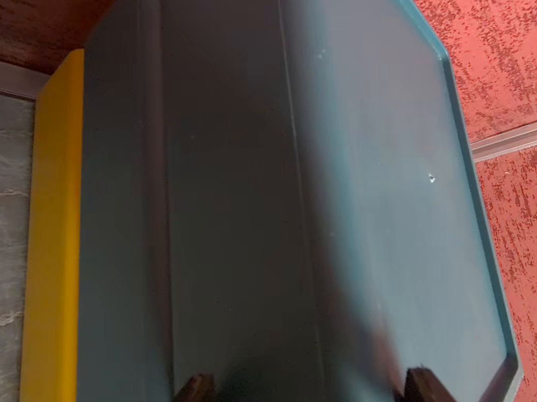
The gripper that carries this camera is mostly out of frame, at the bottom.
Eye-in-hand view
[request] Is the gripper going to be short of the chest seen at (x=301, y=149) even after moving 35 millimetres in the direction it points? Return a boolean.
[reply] false
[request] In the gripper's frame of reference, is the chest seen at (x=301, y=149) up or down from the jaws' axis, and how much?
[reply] up: 57 millimetres
